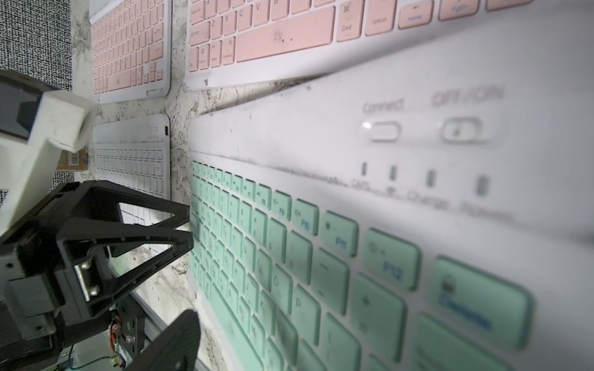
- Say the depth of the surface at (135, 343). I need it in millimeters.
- 330 millimeters.
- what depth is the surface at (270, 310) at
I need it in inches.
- About 4.6 inches.
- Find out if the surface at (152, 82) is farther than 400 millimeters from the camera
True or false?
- false
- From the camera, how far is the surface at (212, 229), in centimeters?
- Around 18.0 centimeters.
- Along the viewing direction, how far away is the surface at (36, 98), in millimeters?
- About 135 millimeters from the camera.
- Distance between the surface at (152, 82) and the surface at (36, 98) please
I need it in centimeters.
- approx 15.8 centimeters
